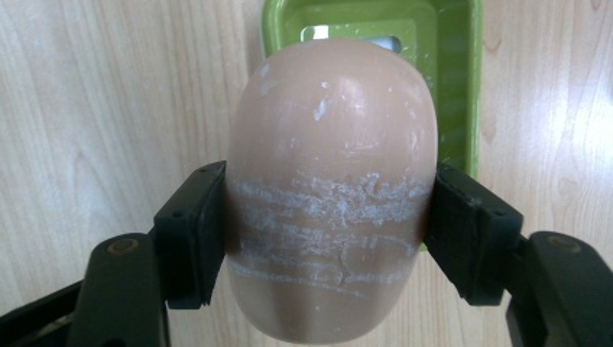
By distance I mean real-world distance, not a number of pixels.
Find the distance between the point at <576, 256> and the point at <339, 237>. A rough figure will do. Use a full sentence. A string stretched from the point at <576, 256> to the point at <339, 237> would measure 4cm.
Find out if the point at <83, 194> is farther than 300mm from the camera No
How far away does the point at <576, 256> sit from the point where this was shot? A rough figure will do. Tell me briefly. The point at <576, 256> sits 6cm from the camera.
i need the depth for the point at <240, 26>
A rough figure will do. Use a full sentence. Along the camera's viewing axis, the point at <240, 26> is 15cm out.
